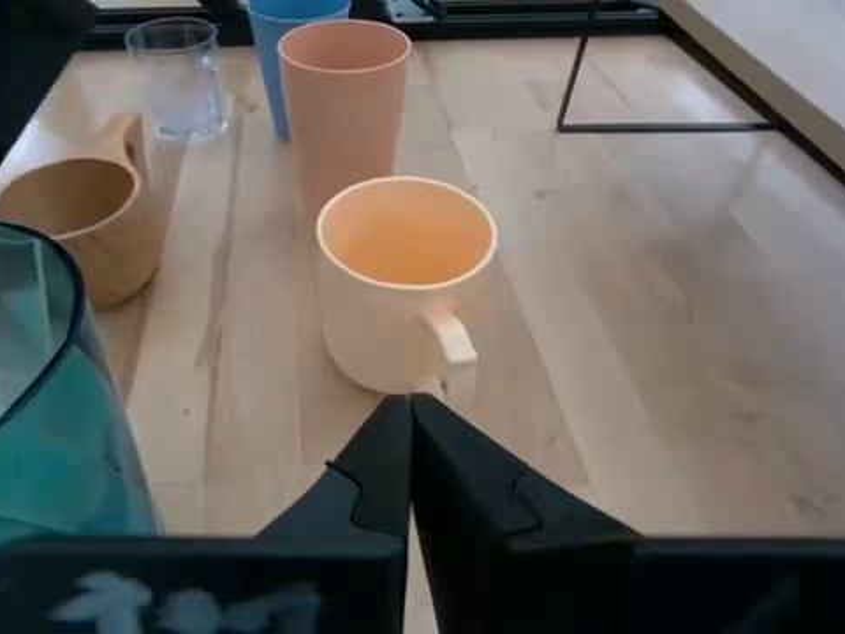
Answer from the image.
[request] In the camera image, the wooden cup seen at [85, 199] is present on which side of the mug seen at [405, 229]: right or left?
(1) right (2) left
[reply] 2
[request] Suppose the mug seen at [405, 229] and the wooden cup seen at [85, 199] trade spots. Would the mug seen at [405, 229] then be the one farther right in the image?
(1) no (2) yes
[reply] 1
